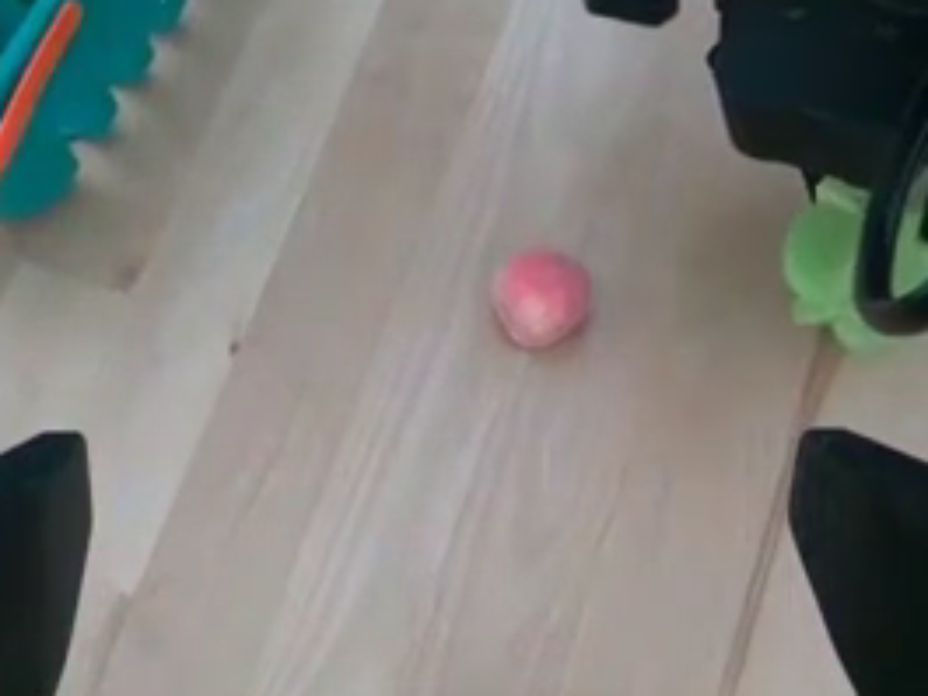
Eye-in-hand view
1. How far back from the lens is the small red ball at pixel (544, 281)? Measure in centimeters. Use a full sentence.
Seen from the camera, the small red ball at pixel (544, 281) lies at a depth of 37.6 cm.
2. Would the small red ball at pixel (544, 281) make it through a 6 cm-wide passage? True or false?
True
